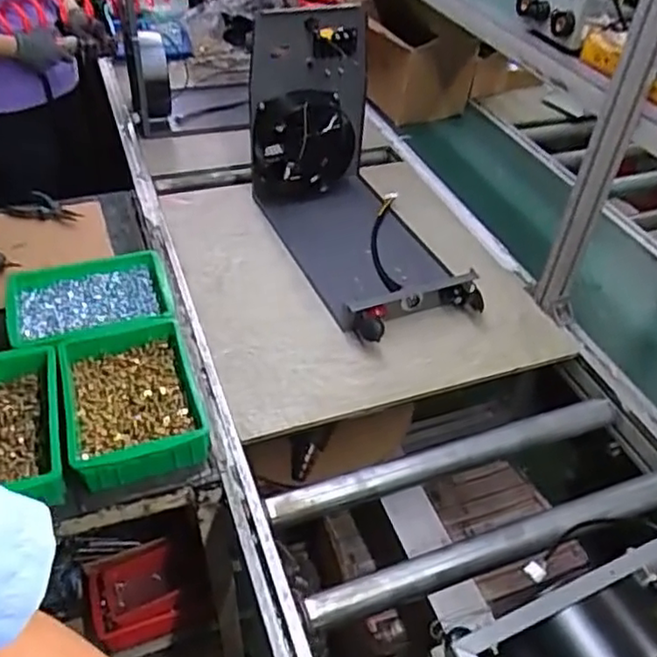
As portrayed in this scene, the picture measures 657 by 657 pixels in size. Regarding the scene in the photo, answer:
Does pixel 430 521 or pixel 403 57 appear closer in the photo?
pixel 430 521

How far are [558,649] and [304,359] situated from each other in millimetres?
628

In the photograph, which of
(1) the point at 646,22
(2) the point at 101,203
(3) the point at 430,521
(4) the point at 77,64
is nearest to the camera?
(1) the point at 646,22

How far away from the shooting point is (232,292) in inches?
45.87

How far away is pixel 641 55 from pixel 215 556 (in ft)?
3.174

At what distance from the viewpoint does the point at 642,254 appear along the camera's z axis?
4.334ft

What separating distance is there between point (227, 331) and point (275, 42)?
0.599 meters

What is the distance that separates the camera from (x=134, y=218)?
1.334 meters

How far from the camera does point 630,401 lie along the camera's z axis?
1055 mm

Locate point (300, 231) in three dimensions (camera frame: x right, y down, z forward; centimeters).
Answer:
(-5.7, -19.8, 131.9)

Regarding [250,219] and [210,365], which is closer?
[210,365]

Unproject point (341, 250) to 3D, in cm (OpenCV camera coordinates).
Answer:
(2.5, -15.2, 125.9)

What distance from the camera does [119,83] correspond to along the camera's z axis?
192.6 cm

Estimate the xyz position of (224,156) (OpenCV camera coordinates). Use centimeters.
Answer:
(-24.4, -40.4, 151.1)

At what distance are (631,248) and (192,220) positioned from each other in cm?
90.9

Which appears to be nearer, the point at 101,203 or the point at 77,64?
the point at 101,203

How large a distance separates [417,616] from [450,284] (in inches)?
23.66

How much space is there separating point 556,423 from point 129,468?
64.3cm

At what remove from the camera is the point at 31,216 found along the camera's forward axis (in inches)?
49.19

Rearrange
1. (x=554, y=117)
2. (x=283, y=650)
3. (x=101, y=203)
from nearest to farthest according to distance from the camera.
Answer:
(x=283, y=650), (x=101, y=203), (x=554, y=117)

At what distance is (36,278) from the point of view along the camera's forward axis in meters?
1.059

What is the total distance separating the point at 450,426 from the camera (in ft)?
4.346

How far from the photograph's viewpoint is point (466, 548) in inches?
33.75
